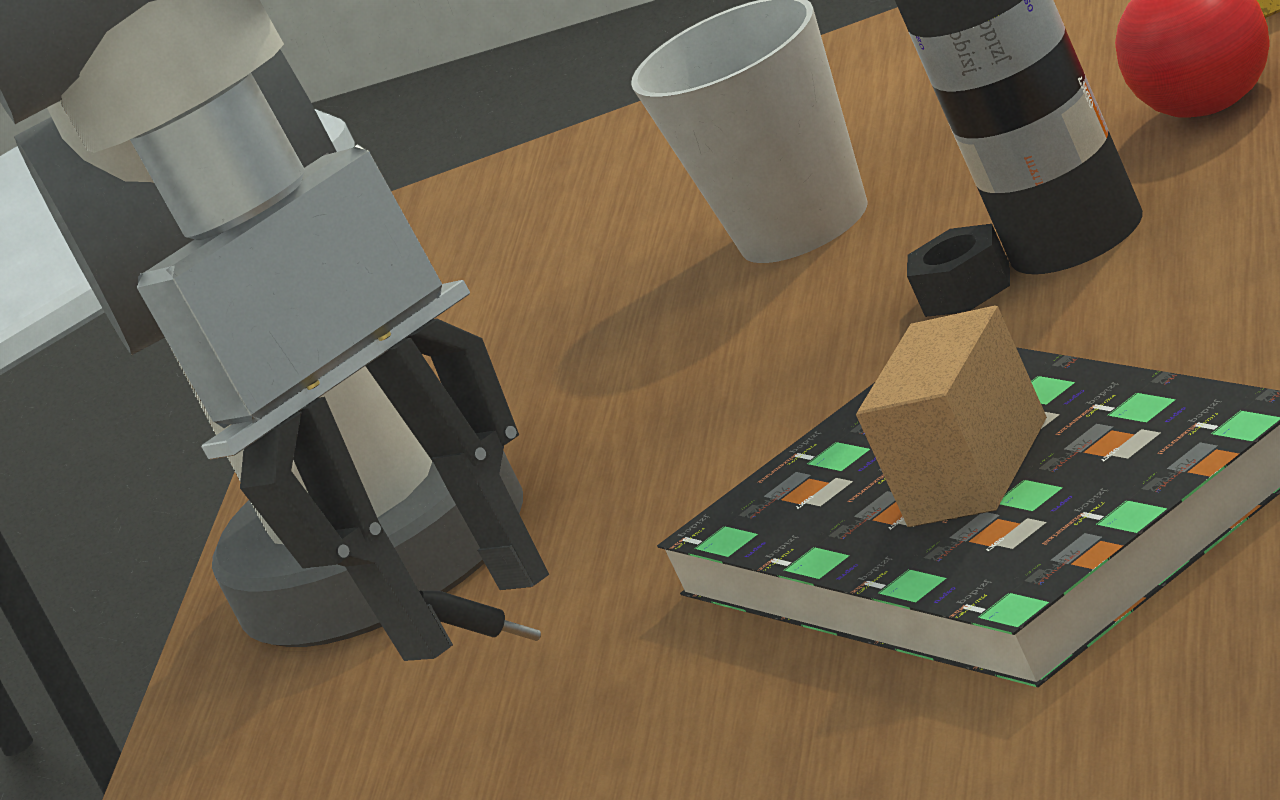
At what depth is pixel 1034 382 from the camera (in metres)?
1.857

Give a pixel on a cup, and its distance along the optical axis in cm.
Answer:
(758,126), 210.2 cm

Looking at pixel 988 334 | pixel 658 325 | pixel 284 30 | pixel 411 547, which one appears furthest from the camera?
pixel 284 30

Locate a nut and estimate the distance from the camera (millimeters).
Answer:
(958, 270), 1998 millimeters

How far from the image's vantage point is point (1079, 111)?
6.504ft

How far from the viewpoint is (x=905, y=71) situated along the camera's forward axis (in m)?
2.284

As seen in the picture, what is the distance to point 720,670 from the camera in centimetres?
180.8

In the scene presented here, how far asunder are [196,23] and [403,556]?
0.390 meters

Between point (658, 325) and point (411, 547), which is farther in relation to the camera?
point (658, 325)

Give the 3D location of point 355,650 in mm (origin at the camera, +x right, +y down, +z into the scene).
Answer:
(-117, 103, 1965)

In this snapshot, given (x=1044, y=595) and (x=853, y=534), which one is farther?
(x=853, y=534)

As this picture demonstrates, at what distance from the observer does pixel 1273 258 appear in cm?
192.4

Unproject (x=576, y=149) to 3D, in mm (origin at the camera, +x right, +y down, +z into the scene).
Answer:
(-32, -124, 2381)

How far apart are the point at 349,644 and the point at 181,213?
357mm

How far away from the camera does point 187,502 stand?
4.477 metres

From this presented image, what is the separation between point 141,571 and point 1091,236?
8.126 ft

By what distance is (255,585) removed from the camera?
198.1 centimetres

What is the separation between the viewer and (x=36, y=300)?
3675 millimetres

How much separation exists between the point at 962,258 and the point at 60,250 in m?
1.852
